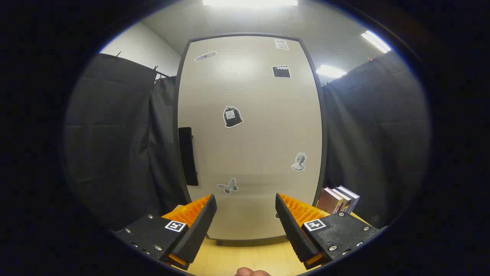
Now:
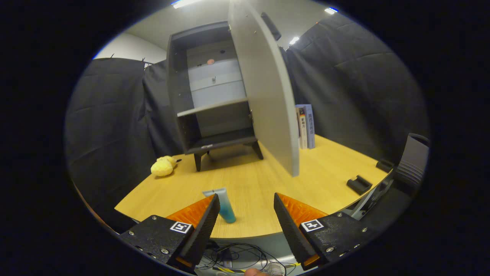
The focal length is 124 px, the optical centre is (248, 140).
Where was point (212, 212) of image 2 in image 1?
on the gripper
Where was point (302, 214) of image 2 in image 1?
on the gripper
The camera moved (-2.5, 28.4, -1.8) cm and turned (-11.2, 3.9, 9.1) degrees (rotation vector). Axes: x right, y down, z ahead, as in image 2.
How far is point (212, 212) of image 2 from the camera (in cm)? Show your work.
Match in image 1: it moves with the camera, so can't triangulate
Depth by eye ≈ 10.1 cm
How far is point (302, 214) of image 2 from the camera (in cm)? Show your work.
Match in image 1: it moves with the camera, so can't triangulate
Depth by eye ≈ 8.4 cm
